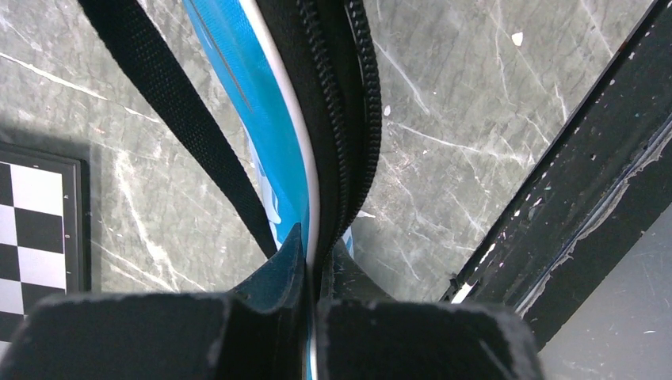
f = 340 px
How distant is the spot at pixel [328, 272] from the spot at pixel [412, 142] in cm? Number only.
20.2
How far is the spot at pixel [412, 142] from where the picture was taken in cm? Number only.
27.4
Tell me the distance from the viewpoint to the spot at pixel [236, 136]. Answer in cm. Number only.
26.9
